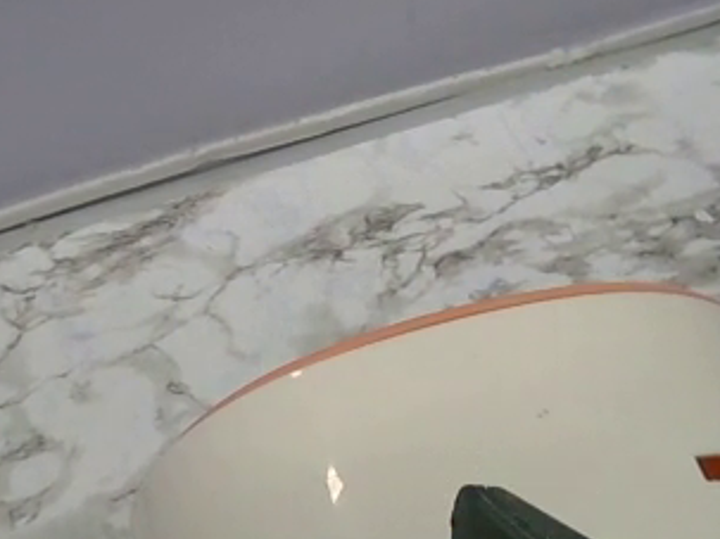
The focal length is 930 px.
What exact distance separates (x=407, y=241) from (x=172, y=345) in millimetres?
165

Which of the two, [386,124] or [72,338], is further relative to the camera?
[386,124]

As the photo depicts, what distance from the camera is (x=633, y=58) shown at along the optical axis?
706 millimetres

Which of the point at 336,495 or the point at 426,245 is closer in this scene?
the point at 336,495

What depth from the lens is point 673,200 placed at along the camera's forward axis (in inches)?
24.42

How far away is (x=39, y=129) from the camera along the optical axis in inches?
24.81

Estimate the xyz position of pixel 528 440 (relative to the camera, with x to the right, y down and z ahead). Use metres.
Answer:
(0.042, 0.043, 0.238)

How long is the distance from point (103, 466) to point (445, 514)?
1.128 feet

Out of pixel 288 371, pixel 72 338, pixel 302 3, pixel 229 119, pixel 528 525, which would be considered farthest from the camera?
pixel 229 119

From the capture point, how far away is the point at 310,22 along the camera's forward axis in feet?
2.111

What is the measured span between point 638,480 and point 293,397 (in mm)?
89

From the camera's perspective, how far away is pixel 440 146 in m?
0.666

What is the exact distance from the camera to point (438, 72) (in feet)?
2.318

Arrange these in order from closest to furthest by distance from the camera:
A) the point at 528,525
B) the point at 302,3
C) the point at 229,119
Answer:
1. the point at 528,525
2. the point at 302,3
3. the point at 229,119

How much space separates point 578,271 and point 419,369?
359 mm

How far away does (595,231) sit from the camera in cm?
60.9

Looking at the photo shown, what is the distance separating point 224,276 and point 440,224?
14.3cm

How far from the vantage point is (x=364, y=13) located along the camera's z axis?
652mm

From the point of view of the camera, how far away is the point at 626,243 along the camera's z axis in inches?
23.64

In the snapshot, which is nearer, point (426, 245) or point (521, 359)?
point (521, 359)

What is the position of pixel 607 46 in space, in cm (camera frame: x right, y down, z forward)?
(17.1, -15.4, 71.4)

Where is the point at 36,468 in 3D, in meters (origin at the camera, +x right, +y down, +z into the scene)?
(-0.191, 0.117, 0.523)

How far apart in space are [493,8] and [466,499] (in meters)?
0.584
